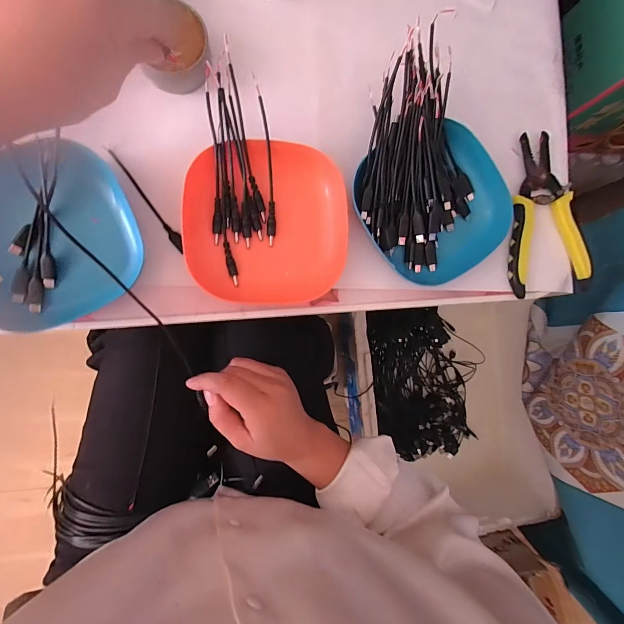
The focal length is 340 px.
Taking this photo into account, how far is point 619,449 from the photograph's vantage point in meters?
0.561

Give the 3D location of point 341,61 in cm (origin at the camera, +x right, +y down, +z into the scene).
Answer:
(2.9, -24.6, 33.7)

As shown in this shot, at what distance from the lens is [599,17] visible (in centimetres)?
49.3

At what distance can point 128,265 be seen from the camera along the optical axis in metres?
0.301

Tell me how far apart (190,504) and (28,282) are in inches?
9.15

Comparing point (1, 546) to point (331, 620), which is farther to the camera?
point (1, 546)

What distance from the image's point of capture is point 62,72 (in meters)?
0.177

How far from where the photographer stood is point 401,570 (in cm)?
25.7

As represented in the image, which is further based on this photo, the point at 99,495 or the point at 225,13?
the point at 99,495

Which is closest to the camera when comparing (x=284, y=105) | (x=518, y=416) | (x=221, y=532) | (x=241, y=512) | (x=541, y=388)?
(x=221, y=532)

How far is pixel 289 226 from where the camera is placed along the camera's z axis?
325 mm

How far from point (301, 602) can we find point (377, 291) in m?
0.250

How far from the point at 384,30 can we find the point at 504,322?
0.713 m

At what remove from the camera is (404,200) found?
0.326 m

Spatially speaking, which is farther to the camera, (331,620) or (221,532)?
(221,532)

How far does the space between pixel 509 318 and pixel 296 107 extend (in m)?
0.731

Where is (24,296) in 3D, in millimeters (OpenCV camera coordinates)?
(-241, -13, 289)

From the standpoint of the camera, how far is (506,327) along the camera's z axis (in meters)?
0.836

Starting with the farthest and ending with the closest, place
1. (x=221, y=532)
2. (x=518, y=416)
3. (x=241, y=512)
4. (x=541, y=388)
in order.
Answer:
(x=518, y=416), (x=541, y=388), (x=241, y=512), (x=221, y=532)

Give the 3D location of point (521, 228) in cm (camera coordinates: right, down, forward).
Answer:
(21.4, -8.6, 35.1)

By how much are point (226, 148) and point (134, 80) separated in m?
0.102

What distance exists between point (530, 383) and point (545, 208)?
0.513 metres

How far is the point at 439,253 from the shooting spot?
34.7 cm
